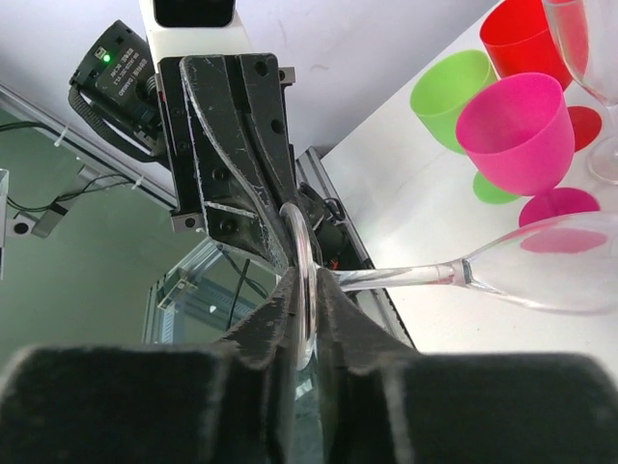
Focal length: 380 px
The range from the camera to the spot at pixel (211, 123) is 18.5 cm.
The range from the camera to the spot at pixel (417, 211) is 53.9 cm.
The range from the camera to the spot at pixel (223, 287) is 88.7 cm.
The range from the camera to the spot at pixel (599, 25) is 27.0 cm.
The range from the camera to the spot at pixel (194, 229) is 22.6 cm.
The range from the camera to the spot at pixel (154, 199) is 76.5 cm.
